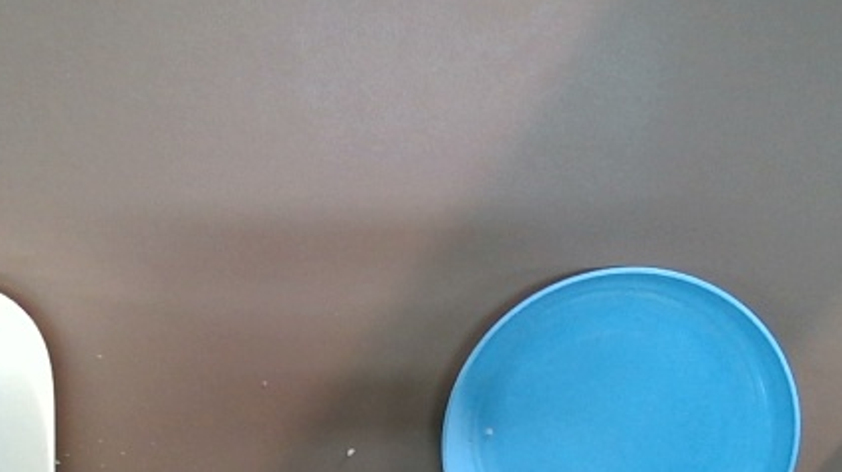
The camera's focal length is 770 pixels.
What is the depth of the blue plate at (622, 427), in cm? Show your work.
Physical size: about 19.9 cm
Edges: (443, 434), (799, 434)
Size in the image = 799 - 443 = 356 px
Distance from the camera = focal length * physical size / size in the image = 770 * 19.9 / 356 = 43.0 cm
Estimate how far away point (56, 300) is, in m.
0.42
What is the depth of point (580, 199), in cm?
42.0
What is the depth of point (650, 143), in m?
0.41
